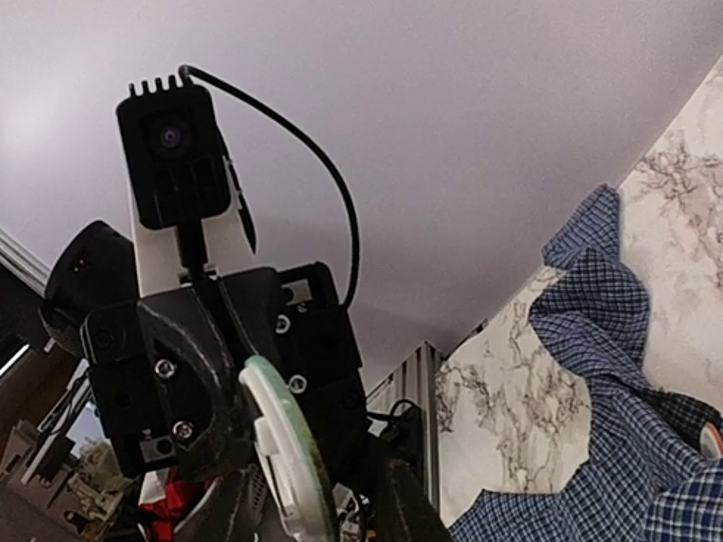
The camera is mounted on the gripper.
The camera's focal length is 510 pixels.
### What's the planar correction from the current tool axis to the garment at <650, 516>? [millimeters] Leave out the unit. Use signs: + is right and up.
111, -47

